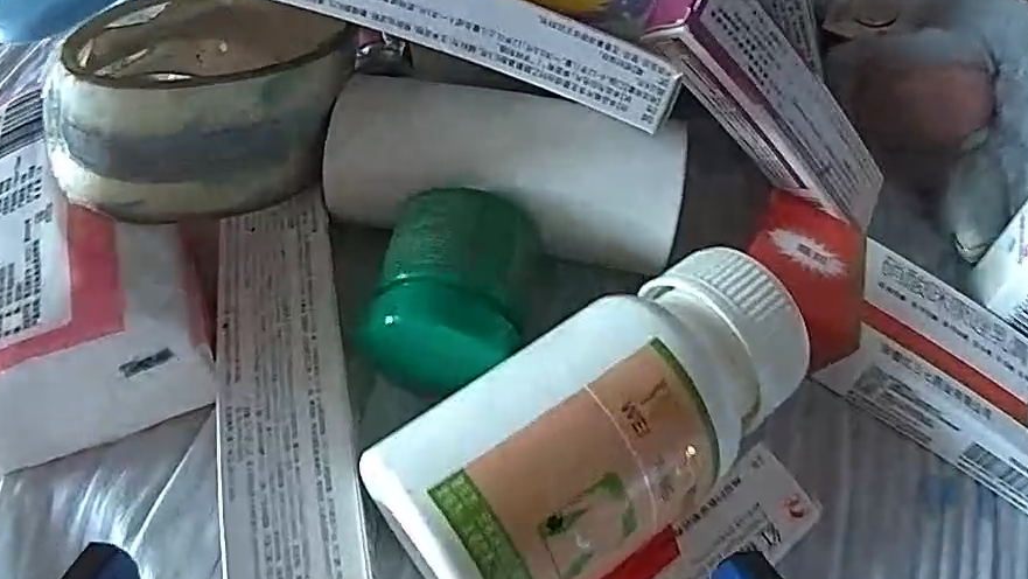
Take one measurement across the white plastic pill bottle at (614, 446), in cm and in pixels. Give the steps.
Physical size ≈ 4.7 cm
Edges: (541, 339), (668, 525)
Size in pixels = √((668 - 541)² + (525 - 339)²) = 225 px
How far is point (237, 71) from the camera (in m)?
0.156
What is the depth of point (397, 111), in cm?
17.0
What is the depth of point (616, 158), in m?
0.164
